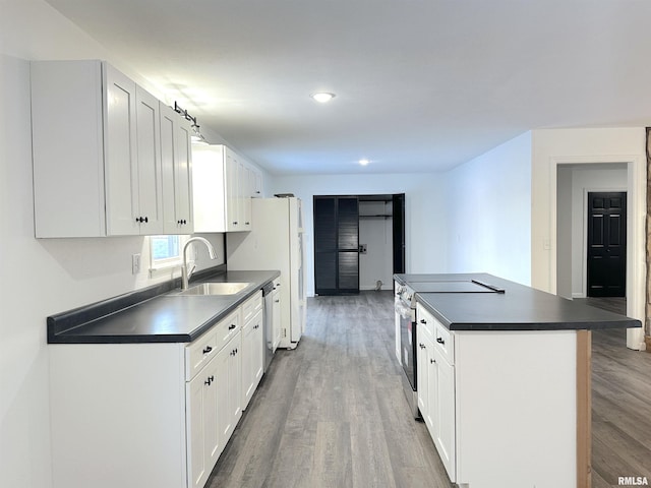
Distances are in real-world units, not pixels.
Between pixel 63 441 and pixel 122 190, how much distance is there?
1.13 meters

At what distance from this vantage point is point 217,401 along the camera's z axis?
2.27m

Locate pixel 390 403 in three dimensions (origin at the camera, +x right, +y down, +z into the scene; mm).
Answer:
(493, 1214, 3242)

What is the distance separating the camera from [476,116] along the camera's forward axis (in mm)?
3908

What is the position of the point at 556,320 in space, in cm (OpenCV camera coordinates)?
(110, 36, 202)

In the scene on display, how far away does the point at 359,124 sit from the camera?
163 inches

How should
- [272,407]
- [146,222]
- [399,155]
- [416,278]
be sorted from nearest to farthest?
[146,222] < [272,407] < [416,278] < [399,155]

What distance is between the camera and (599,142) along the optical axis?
4559 millimetres

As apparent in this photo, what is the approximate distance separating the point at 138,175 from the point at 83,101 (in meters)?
0.43

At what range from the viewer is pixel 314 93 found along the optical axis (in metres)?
3.14

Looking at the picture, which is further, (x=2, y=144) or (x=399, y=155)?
(x=399, y=155)

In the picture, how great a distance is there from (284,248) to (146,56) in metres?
2.57

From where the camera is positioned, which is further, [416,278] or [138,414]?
[416,278]

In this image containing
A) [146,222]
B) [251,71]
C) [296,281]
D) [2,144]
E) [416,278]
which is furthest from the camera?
[296,281]

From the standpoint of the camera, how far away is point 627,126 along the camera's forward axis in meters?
4.47

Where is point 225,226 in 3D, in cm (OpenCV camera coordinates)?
(-86, -15, 365)

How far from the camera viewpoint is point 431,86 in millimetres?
3043

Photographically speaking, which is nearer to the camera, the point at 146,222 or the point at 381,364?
the point at 146,222

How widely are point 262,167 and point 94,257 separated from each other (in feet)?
16.5

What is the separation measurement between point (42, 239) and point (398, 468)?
2.14 m

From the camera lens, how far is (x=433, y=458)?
2465 millimetres

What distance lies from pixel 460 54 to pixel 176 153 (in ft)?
5.90

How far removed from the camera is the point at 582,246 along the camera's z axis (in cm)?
788
